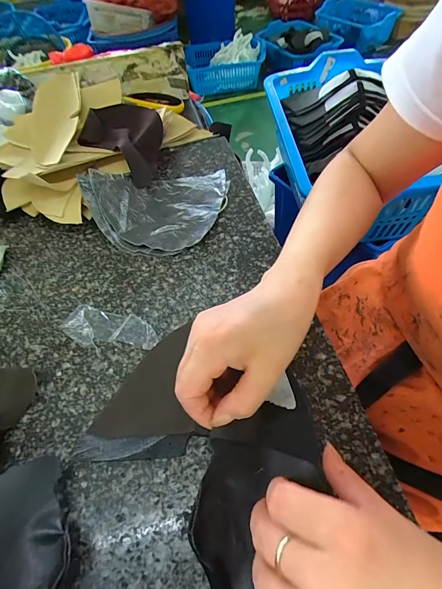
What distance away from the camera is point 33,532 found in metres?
0.22

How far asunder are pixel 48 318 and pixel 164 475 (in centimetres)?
19.5

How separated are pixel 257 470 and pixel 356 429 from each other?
85mm

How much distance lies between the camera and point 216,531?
8.54 inches

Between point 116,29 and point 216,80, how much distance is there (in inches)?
20.55

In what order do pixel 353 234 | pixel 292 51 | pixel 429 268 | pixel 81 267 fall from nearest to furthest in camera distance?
pixel 429 268 → pixel 353 234 → pixel 81 267 → pixel 292 51

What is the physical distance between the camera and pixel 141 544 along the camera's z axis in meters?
0.23

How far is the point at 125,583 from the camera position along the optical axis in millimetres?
214

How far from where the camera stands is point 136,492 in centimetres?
24.3

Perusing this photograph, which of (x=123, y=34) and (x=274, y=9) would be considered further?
(x=274, y=9)

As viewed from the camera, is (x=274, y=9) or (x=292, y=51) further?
(x=274, y=9)

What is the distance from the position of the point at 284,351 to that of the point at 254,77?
6.288ft

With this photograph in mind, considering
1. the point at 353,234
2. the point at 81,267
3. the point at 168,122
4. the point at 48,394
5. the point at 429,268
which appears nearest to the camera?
the point at 429,268

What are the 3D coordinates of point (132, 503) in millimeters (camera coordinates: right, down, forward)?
(-65, 154, 239)

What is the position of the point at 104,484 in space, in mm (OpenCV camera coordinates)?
(-89, 145, 247)

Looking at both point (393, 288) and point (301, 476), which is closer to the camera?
point (301, 476)

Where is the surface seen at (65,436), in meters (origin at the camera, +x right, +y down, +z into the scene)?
(-0.128, 0.117, 0.267)

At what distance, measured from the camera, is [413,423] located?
0.33 m

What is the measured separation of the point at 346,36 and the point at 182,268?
2.12 metres

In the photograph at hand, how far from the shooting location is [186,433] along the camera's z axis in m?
0.26

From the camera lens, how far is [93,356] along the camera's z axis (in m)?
0.31

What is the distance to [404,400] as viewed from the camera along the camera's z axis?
0.32 meters

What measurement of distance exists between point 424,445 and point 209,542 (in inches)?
9.23
